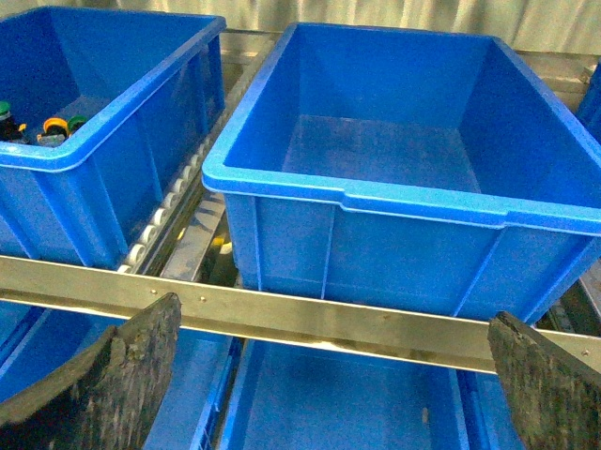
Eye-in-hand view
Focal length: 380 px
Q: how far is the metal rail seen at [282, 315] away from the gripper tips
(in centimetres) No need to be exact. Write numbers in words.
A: Twenty-nine centimetres
